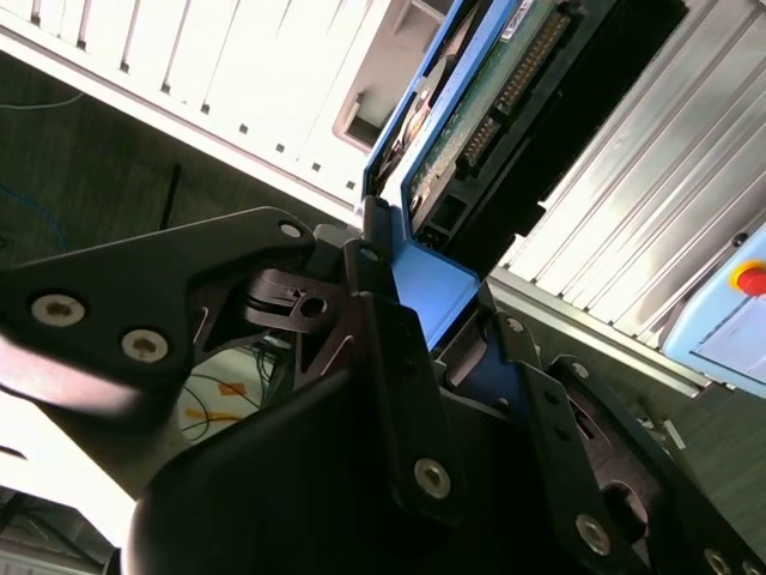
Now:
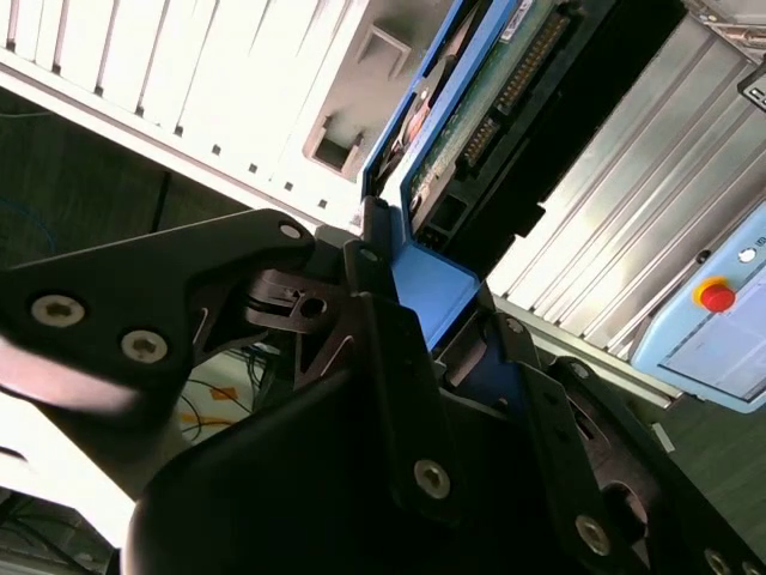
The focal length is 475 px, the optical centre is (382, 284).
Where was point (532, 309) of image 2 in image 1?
[560, 295]
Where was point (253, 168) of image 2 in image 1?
[280, 148]
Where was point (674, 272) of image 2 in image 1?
[708, 256]
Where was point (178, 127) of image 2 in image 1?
[205, 105]
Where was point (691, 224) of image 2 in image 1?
[726, 207]
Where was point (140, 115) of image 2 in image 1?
[166, 92]
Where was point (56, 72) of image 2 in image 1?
[82, 47]
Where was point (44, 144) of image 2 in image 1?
[54, 135]
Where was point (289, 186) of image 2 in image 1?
[316, 166]
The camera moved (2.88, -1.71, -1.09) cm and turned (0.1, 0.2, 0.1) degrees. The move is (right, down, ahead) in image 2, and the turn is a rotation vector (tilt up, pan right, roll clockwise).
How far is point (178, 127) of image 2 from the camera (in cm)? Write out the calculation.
Match in image 1: (205, 105)
Lens distortion: small
With the camera's turn undone = (205, 105) rotated by (-0.1, -0.2, -0.1) degrees = (203, 106)
Parallax in x = 203 − 178 = 25 px
Pixels from centre = 203 − 382 = -179 px
Depth = (focal length × move right − pixels from centre × move ahead) / parallax = (475 × 2.88 − (-179) × (-1.09)) / 25 = (1368 − 195.11) / 25 = 1172.89 / 25 = 46.9 cm
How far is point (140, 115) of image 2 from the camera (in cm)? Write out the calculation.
Match in image 1: (166, 92)
Lens distortion: small
With the camera's turn undone = (166, 92) rotated by (-0.1, -0.2, -0.1) degrees = (164, 93)
Parallax in x = 164 − 140 = 24 px
Pixels from centre = 164 − 382 = -218 px
Depth = (focal length × move right − pixels from centre × move ahead) / parallax = (475 × 2.88 − (-218) × (-1.09)) / 24 = (1368 − 237.62) / 24 = 1130.38 / 24 = 47.1 cm
